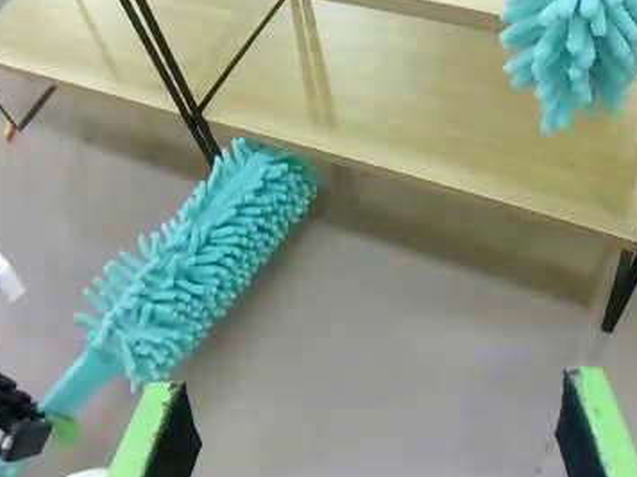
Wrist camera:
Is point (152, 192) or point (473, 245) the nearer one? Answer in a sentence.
Point (473, 245) is the nearer one.
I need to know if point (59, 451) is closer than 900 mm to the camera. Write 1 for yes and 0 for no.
1
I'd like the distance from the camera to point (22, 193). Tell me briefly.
Roughly 787 mm.
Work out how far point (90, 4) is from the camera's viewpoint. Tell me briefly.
Estimated at 709 mm.
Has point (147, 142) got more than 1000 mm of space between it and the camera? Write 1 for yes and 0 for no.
0
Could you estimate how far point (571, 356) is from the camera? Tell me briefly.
Roughly 544 mm.
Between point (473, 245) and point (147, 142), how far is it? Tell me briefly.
About 419 mm, straight-line.
